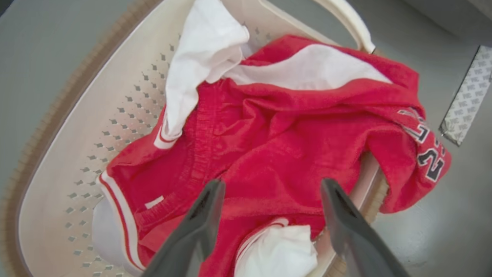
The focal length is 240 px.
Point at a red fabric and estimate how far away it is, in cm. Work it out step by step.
Position in the image: (273, 138)
Edges: (138, 237), (417, 83)
Size in the image = sqrt((417 - 138)^2 + (237 - 83)^2) = 319 px
Actual size: about 28.0 cm
Distance = focal length * actual size / size in the image = 240 * 28.0 / 319 = 21.1 cm
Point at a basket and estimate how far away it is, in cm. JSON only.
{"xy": [105, 108], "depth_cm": 21.2}
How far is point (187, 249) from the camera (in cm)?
7.2
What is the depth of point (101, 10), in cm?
34.7
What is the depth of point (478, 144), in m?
0.356
